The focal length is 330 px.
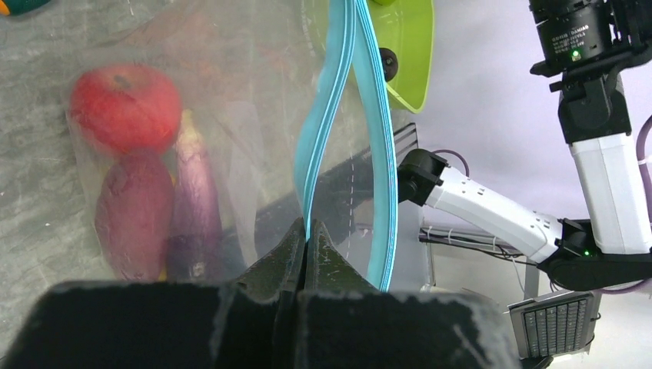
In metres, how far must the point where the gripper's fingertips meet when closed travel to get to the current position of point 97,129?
0.235

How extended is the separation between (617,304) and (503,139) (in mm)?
489

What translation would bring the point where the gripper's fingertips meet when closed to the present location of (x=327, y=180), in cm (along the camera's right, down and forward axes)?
(0.9, -2.8, 39.6)

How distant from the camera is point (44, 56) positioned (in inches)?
9.94

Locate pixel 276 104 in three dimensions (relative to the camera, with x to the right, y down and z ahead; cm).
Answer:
(-6.6, -11.1, 44.6)

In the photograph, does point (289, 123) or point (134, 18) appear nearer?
point (134, 18)

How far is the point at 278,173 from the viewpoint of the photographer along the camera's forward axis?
45.4 centimetres

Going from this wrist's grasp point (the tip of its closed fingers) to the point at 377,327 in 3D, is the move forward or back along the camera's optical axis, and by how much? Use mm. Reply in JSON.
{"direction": "back", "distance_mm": 118}

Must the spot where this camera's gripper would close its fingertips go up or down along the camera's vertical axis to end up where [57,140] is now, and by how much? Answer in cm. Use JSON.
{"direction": "up", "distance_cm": 5.4}

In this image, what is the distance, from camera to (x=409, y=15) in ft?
2.323

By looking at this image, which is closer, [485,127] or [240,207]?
[240,207]

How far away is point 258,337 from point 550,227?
1.805 ft

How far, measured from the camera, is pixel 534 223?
1.576ft

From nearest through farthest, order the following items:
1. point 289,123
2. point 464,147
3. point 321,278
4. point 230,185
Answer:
point 321,278 → point 230,185 → point 289,123 → point 464,147

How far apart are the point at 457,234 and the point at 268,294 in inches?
33.91

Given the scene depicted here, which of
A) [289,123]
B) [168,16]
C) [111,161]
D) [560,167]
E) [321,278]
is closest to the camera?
[321,278]

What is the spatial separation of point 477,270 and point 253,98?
839 millimetres

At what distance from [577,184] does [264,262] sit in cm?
78.1

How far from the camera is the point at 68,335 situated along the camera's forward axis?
3.1 cm

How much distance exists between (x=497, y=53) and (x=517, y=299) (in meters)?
0.638

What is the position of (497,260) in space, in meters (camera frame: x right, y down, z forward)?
(0.467, 0.201, 0.892)

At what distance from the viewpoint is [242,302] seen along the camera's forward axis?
39 mm

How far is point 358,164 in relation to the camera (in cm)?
61.3

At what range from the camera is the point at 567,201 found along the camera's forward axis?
0.688 metres

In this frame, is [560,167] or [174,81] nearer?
[174,81]

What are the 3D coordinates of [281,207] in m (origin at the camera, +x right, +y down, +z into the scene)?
(-0.061, 0.030, 0.465)

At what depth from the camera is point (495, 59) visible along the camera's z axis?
673 mm
